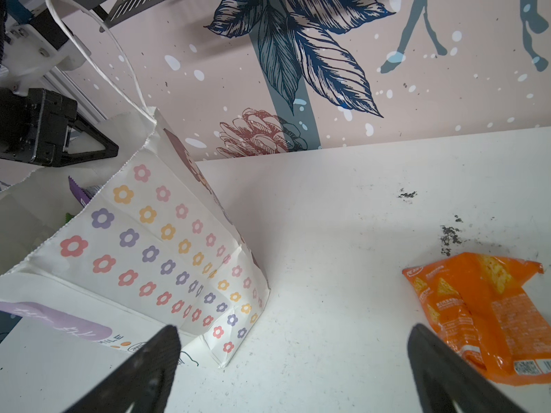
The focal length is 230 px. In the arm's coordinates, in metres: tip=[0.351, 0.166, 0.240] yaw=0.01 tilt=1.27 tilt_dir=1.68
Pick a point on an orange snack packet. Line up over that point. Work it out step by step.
Orange snack packet: pixel (485, 317)
Going straight down, the gripper lands at: (358, 404)
Offset right in the picture ~ 0.134 m
Offset up in the picture ~ 0.049 m
Picture right, in the arm's axes = (cos(yaw), sin(yaw)) = (cos(0.01), sin(0.01)) = (1.000, 0.010)
Picture up, in the arm's axes = (-sin(yaw), cos(yaw)) = (-0.010, 1.000)
Move = offset right * picture right + offset up * picture up = 0.134 * (1.000, 0.010) + 0.049 * (-0.010, 1.000) = (0.134, 0.050) m
Goal = tip + move = (0.351, 0.166) + (0.134, 0.050) = (0.485, 0.216) m
Length of the move = sqrt(0.134**2 + 0.050**2) = 0.143 m
Lined up already (within 0.02 m)? 0.143 >= 0.02, so no
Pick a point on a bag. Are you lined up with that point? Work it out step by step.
Bag: pixel (149, 263)
Going straight down, the gripper lands at: (358, 404)
Offset right in the picture ~ -0.139 m
Offset up in the picture ~ 0.076 m
Picture right, in the arm's axes = (cos(yaw), sin(yaw)) = (cos(0.01), sin(0.01)) = (1.000, 0.010)
Picture up, in the arm's axes = (-sin(yaw), cos(yaw)) = (-0.010, 1.000)
Move = offset right * picture right + offset up * picture up = -0.139 * (1.000, 0.010) + 0.076 * (-0.010, 1.000) = (-0.140, 0.075) m
Goal = tip + move = (0.351, 0.166) + (-0.140, 0.075) = (0.211, 0.241) m
Length of the move = sqrt((-0.140)**2 + 0.075**2) = 0.159 m
Lined up (within 0.02 m)? 0.159 >= 0.02, so no
